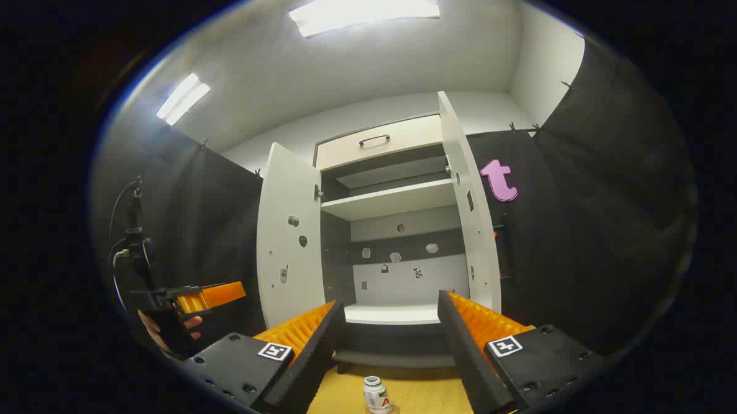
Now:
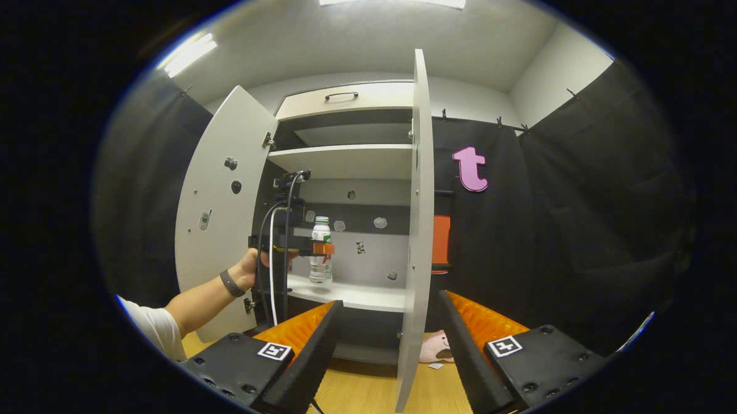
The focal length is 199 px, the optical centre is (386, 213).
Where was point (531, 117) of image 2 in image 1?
[538, 115]
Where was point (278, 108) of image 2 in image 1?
[315, 158]
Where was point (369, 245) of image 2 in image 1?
[425, 269]
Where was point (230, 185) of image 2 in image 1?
[298, 240]
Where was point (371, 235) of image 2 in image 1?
[426, 260]
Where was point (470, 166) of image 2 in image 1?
[498, 178]
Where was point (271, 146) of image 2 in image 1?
[322, 197]
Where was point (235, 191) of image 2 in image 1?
[303, 244]
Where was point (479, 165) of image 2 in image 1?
[506, 175]
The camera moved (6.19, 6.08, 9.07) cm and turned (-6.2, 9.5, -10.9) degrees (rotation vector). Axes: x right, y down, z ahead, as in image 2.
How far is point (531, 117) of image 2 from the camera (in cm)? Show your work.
In image 1: (538, 115)
Lens distortion: too large to triangulate
Depth ≈ 140.7 cm
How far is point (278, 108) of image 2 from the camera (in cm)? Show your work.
In image 1: (315, 158)
Lens distortion: too large to triangulate
Depth ≈ 59.0 cm
